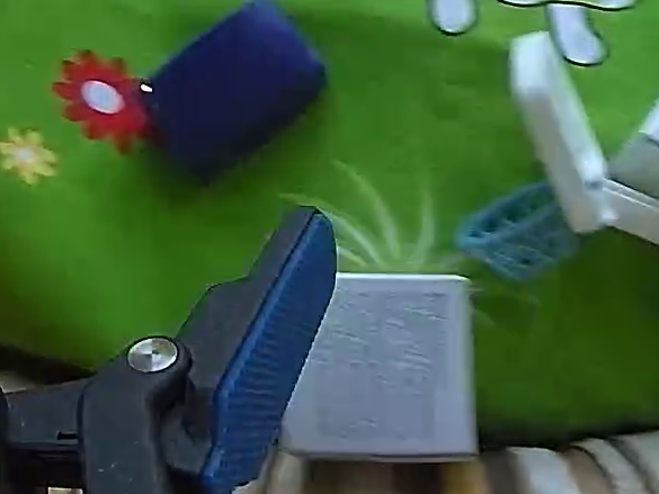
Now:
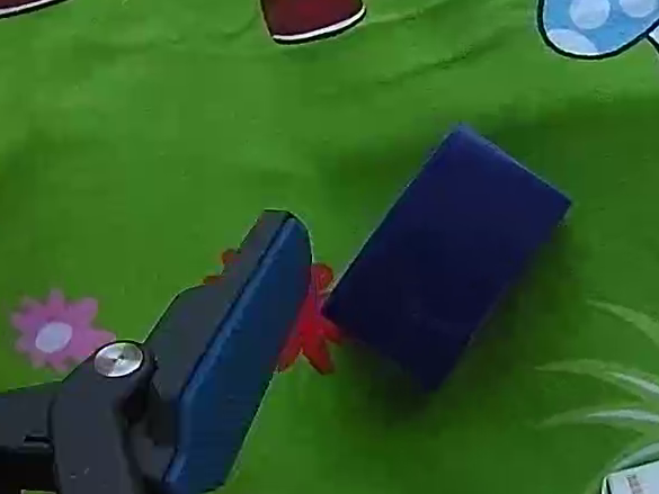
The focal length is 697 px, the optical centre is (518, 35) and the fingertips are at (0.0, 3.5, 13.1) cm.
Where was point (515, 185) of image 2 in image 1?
[287, 45]
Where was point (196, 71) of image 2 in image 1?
out of view
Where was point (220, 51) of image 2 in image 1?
out of view
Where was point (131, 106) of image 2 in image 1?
out of view
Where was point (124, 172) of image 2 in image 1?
out of view
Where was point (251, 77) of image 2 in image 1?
out of view
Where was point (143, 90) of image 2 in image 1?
out of view
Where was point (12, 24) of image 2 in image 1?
out of view
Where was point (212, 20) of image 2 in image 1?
out of view
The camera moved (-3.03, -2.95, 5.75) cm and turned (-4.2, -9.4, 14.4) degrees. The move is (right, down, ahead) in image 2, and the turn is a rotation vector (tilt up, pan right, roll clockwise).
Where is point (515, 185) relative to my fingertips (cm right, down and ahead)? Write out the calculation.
In image 1: (287, 45)
Lens distortion: small
With the camera's turn undone = (287, 45) rotated by (4.2, 9.4, -14.4) degrees = (410, 36)
Shift in y = 36 - 185 = -149 px
Pixels from centre = 36 - 35 = 1 px
Depth = (focal length × move down - pixels from centre × move ahead) / shift = (697 × (-2.95) - 1 × 5.75) / (-149) = (-2056.15 - 5.75) / (-149) = -2061.9 / (-149) = 13.8 cm
Right of the camera = (x - centre x) × depth / focal length = (515 - 518) × 13.8 / 697 = -0.1 cm
Down from the camera = (y - centre y) × depth / focal length = (185 - 35) × 13.8 / 697 = 3.0 cm
Offset = (right, down, depth) - fingertips = (-0.1, 3.0, 13.8) - (0.0, 3.5, 13.1) = (-0.1, -0.5, 0.7) cm
Between the fingers? maybe
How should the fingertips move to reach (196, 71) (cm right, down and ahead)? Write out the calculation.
In image 1: out of view, so can't triangulate
Depth ≈ 16.1 cm
Right of the camera ≈ -8.0 cm
Down from the camera ≈ 0.9 cm
Offset = (right, down, depth) - fingertips = (-8.0, 0.9, 16.1) - (0.0, 3.5, 13.1) = (-8.0, -2.6, 3.0) cm
Between the fingers? no
